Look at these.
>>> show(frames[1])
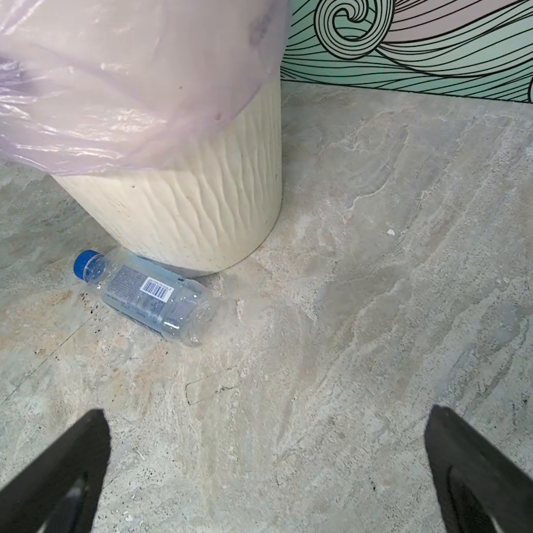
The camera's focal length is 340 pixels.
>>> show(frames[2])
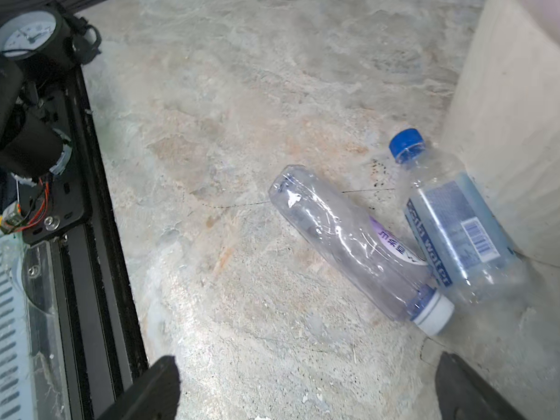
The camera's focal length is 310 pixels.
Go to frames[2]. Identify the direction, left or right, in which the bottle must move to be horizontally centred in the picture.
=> left
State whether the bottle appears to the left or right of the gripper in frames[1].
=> left
